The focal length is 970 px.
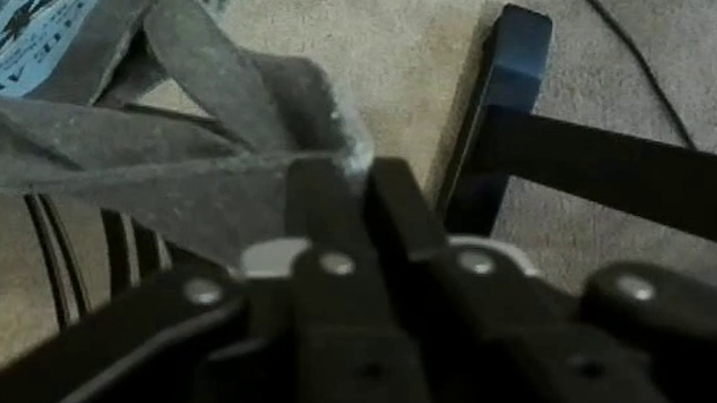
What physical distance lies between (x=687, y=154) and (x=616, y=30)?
0.53 meters

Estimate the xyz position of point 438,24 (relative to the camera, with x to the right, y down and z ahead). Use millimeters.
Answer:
(107, -247, 1369)

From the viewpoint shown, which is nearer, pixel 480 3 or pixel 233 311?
pixel 233 311

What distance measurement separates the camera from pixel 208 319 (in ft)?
0.37

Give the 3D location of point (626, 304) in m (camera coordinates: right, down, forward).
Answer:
(0.032, 0.012, 0.127)

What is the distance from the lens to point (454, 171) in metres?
1.37

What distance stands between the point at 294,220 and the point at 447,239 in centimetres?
2.7

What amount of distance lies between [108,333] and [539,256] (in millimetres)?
1452

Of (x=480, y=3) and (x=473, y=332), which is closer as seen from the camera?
(x=473, y=332)

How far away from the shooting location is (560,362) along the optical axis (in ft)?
0.34

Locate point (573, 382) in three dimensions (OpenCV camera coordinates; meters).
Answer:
(0.021, 0.018, 0.102)

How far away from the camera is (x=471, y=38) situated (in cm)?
139.6

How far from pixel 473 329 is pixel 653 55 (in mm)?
1490

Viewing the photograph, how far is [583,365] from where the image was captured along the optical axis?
10.5 cm

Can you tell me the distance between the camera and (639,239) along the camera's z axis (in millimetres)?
1602

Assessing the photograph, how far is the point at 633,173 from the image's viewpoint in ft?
3.51

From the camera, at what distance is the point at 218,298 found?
11.8 cm

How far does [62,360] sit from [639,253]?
5.160 ft

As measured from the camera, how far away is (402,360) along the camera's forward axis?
0.339 feet

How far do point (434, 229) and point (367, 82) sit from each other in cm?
121.1
